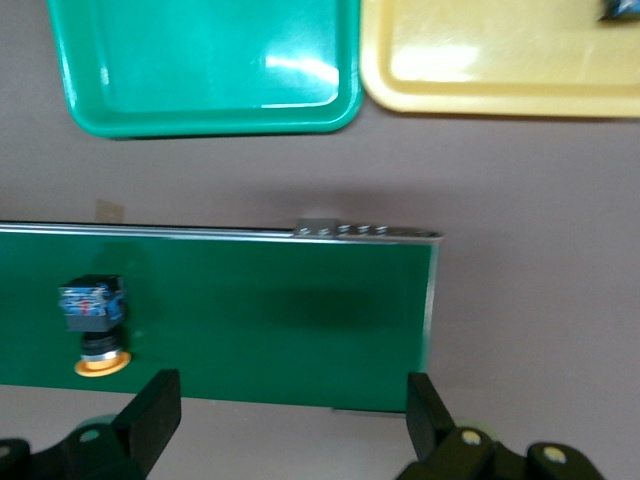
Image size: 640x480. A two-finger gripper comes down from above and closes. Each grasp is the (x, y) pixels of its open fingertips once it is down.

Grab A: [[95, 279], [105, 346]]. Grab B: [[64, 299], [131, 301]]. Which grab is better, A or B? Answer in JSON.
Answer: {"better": "B", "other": "blocked"}

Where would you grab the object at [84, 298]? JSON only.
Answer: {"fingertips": [[58, 306], [140, 293]]}

